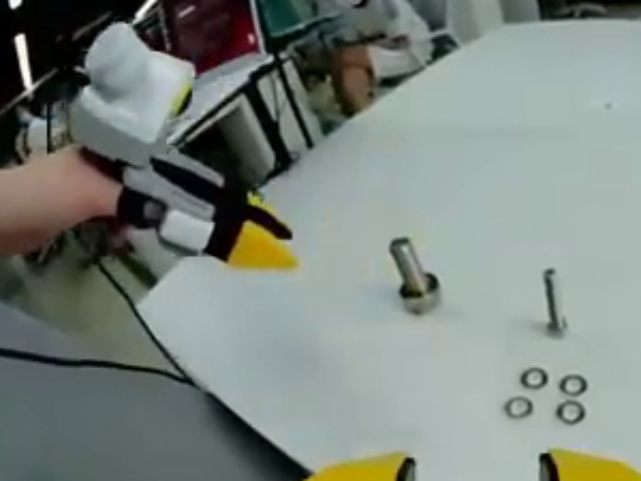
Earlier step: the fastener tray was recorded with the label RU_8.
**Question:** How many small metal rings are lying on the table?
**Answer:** There are four small metal rings on the table.

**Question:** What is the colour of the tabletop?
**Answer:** The tabletop is white.

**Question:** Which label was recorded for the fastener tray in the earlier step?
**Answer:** The label recorded for the fastener tray was RU_8.

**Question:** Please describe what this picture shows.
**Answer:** The picture shows a white table with metal bolts and small rings on it, while a person's arm at the left holds a gripper device with yellow tips and other yellow gripper tips appear at the bottom edge.

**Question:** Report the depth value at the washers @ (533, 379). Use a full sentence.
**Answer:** The photo places the washers @ (533, 379) at a depth of 10.9 in.

